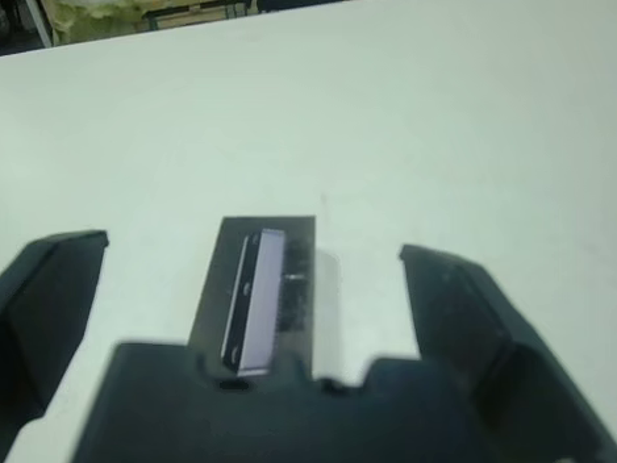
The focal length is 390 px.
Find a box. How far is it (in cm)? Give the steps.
Location: (257, 263)
Edges: (201, 296), (313, 299)
Apparent span = √((313 − 201)² + (299 − 296)²) = 112 px
Actual span ≈ 5.6 cm
Depth = focal length × actual span / apparent span = 390 × 5.6 / 112 = 19.5 cm
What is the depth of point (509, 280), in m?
0.20
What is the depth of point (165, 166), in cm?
31.5
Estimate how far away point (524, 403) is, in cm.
6.9
